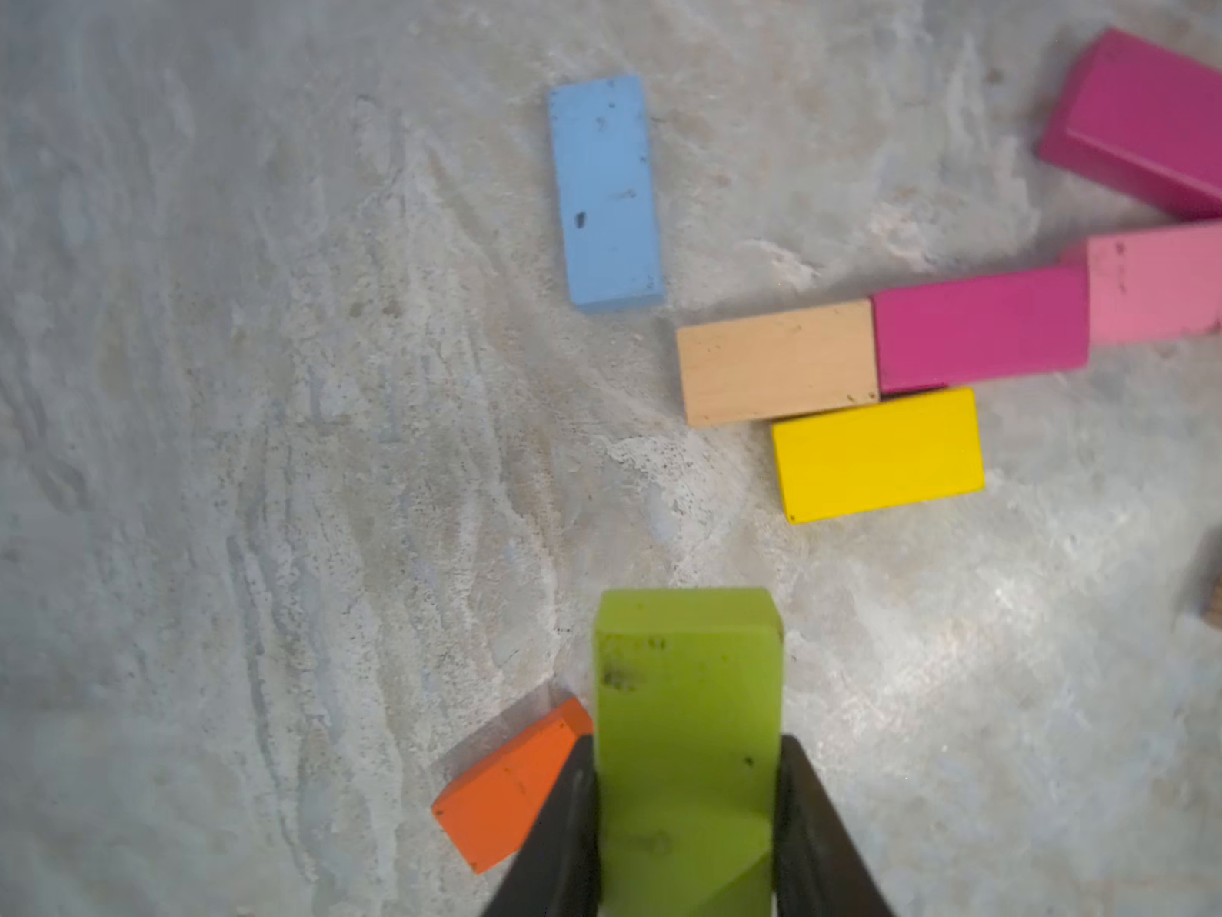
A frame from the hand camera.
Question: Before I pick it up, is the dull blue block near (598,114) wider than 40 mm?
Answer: No.

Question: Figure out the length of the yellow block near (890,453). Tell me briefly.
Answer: Around 59 mm long.

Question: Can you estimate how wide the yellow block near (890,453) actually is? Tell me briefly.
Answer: My estimate is 29 mm.

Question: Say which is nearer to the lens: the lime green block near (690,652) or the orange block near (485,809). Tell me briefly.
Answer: Closer: the lime green block

